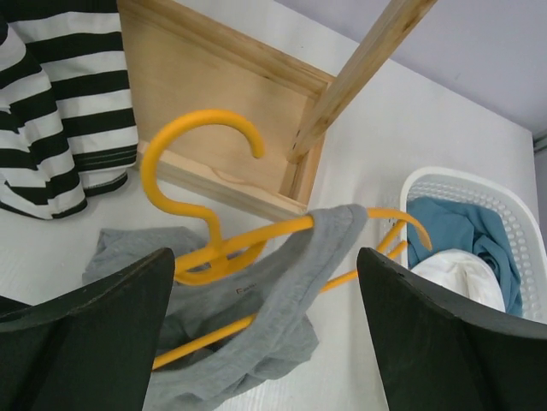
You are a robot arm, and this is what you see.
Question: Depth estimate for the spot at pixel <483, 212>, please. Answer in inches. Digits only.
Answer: 19.5

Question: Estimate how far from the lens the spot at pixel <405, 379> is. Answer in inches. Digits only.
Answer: 3.8

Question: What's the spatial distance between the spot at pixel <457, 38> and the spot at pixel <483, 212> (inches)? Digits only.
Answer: 12.5

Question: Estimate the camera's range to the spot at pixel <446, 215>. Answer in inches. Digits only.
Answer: 19.6

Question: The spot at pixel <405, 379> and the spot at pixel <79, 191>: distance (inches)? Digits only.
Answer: 14.4

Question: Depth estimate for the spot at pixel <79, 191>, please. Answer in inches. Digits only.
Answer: 14.1

